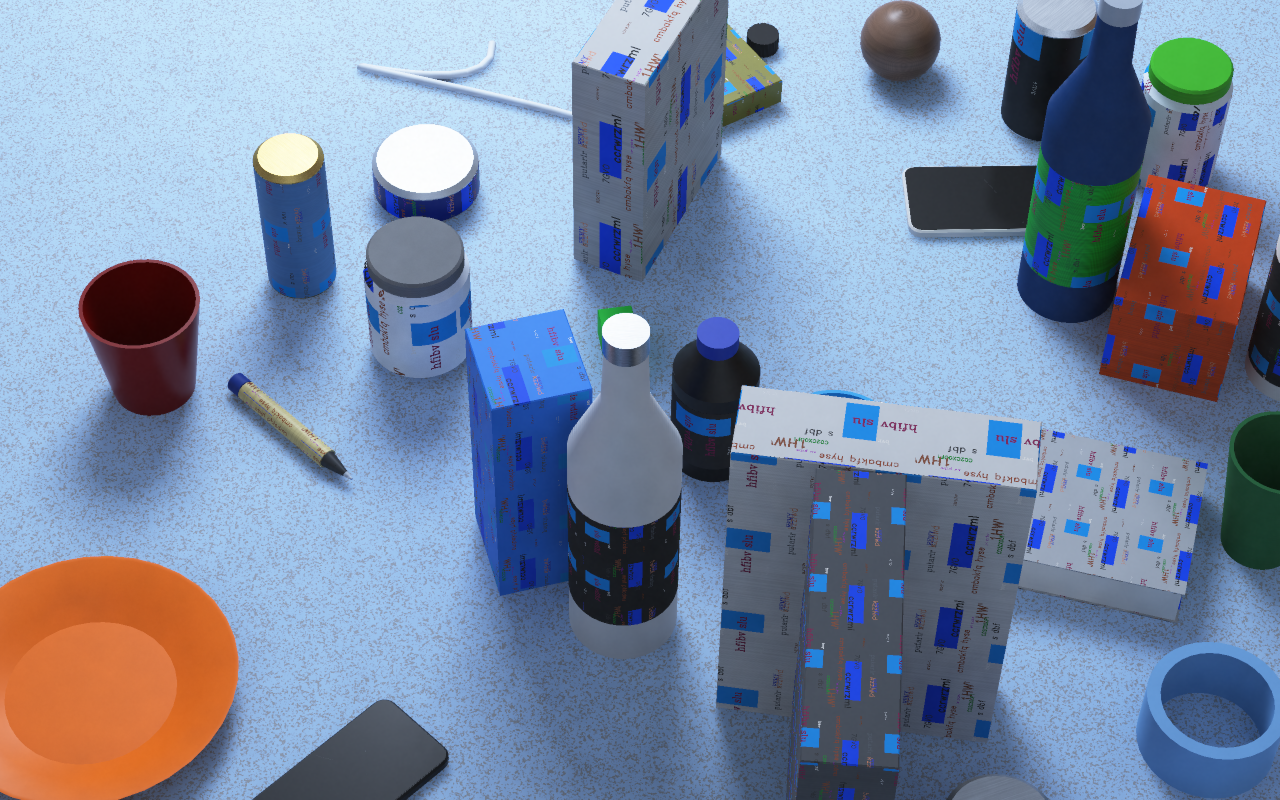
<question>depth of the marker at pixel column 286, row 424</question>
<answer>2.00 m</answer>
<question>Along the viewing direction, how far away is the ball at pixel column 900, row 40?</question>
<answer>2.22 m</answer>
<question>How far back from the lens is the can at pixel column 426, row 172?</question>
<answer>2.15 m</answer>
